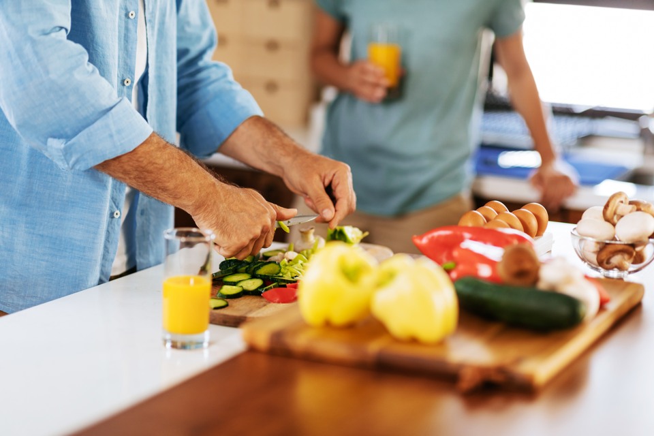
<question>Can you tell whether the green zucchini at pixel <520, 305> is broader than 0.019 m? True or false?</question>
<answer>true</answer>
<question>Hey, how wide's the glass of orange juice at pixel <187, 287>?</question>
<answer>0.06 m</answer>
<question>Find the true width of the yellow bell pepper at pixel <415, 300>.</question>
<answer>Approximately 0.09 m.</answer>
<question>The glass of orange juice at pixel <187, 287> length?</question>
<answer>I make the glass of orange juice at pixel <187, 287> about 0.14 m.</answer>
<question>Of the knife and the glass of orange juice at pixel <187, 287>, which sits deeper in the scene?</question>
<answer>The farther one is the knife.</answer>
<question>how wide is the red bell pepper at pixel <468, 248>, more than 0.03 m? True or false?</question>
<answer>true</answer>
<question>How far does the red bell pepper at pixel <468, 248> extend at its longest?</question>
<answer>Looks like 0.15 m.</answer>
